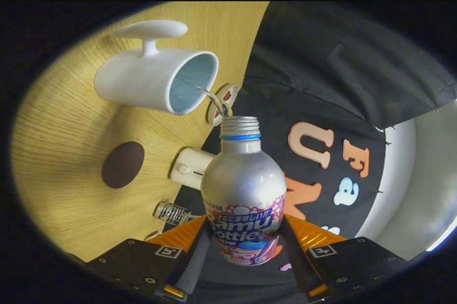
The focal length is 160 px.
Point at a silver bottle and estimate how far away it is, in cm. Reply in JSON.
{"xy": [243, 186], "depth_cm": 9.9}
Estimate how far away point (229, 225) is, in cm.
10.8
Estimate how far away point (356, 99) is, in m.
0.78
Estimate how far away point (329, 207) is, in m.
0.78
